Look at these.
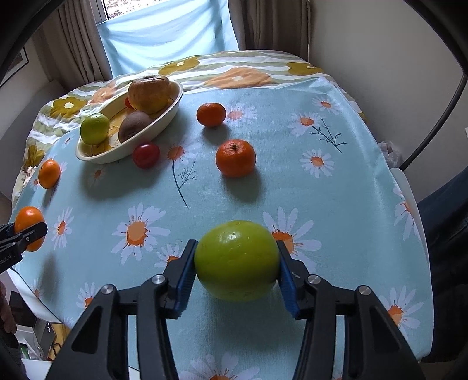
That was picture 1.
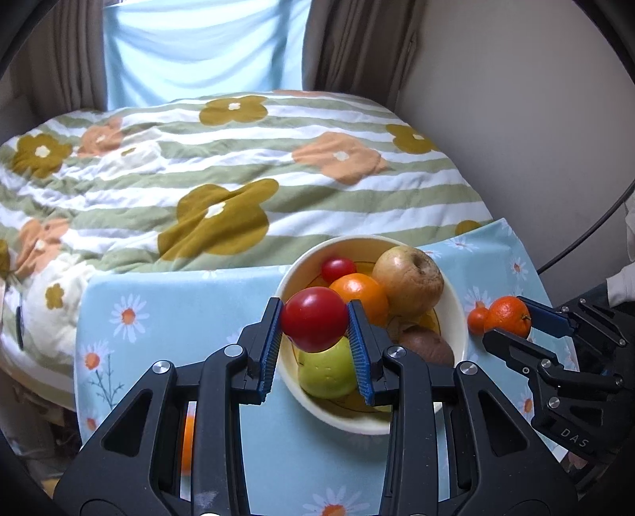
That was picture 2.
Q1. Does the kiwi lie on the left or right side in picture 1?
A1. left

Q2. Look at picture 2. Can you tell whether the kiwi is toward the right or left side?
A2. right

